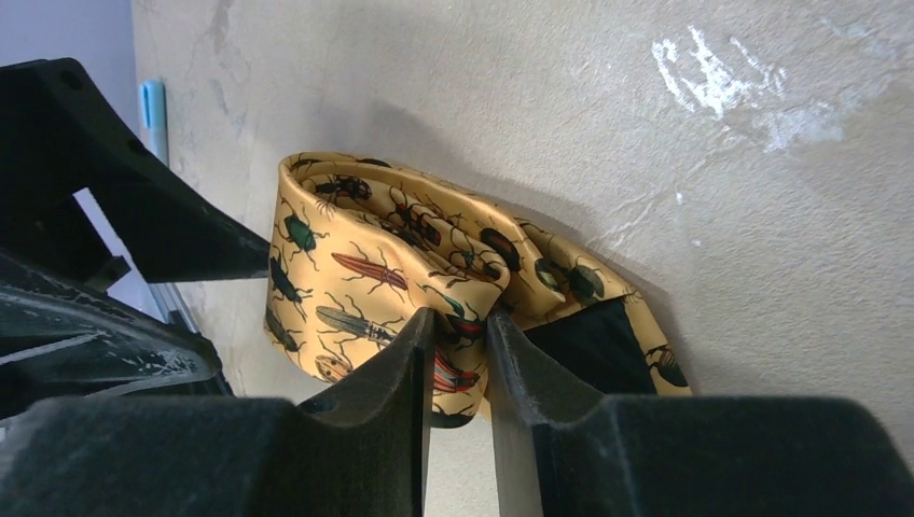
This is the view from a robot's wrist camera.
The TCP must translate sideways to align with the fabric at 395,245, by 0.8 inches to the left.
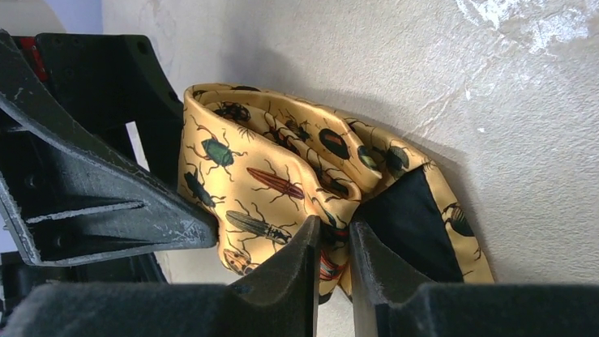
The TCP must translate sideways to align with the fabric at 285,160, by 0.8 inches to the left.
